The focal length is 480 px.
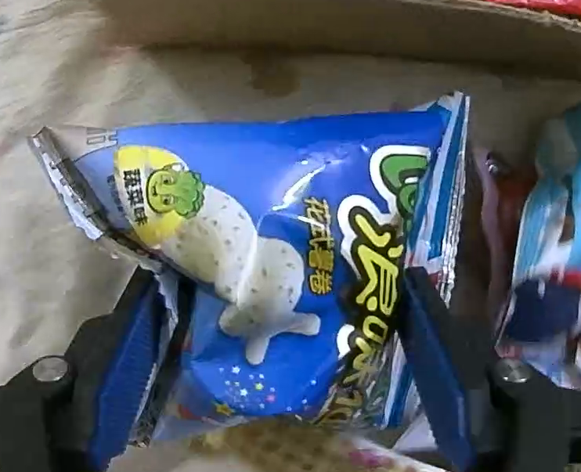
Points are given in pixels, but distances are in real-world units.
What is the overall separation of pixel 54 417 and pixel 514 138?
194 millimetres

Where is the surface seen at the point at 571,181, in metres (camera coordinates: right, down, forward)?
(0.091, -0.014, 0.137)

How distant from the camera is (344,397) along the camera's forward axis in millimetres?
110

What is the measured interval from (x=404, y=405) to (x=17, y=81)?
17.8 centimetres

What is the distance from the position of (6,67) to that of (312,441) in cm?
18.1

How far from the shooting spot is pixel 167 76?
0.556 feet

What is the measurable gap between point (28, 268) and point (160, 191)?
102 mm

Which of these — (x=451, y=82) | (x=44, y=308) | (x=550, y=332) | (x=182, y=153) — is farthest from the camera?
(x=451, y=82)

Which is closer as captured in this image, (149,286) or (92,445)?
(92,445)

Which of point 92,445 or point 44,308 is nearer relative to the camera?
point 92,445

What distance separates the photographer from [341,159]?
0.10 m

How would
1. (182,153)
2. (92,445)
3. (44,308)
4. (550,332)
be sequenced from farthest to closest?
1. (44,308)
2. (550,332)
3. (182,153)
4. (92,445)

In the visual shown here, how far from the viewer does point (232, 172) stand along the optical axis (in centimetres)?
9.1

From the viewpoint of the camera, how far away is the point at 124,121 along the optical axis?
0.542 ft

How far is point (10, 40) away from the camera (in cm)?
16.1

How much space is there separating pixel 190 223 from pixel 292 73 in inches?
4.26

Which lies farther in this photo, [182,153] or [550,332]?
[550,332]

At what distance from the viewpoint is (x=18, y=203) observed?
0.16 m

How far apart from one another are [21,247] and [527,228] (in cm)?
17.5

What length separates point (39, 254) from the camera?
0.522 ft

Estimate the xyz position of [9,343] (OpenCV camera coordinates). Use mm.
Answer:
(-105, 45, 159)

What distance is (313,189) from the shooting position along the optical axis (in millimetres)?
94

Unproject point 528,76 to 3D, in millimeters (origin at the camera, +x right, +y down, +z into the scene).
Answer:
(110, -69, 192)
